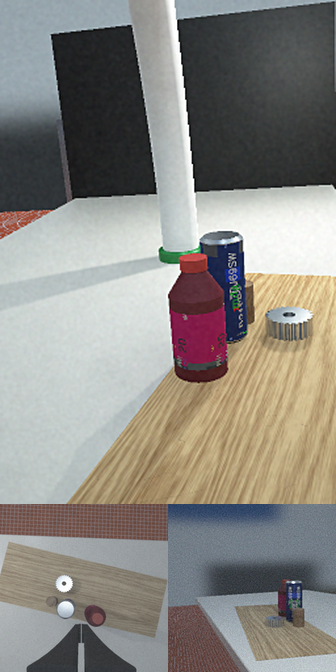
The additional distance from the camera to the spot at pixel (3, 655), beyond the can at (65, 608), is 11.6 cm.
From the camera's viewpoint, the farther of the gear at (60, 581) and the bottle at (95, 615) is the gear.
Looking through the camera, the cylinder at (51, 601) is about 54.4 cm away.
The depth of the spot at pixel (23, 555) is 59.7 cm.
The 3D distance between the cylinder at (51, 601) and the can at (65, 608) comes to 9.7 cm.
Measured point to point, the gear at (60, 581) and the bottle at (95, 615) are 18.3 cm apart.
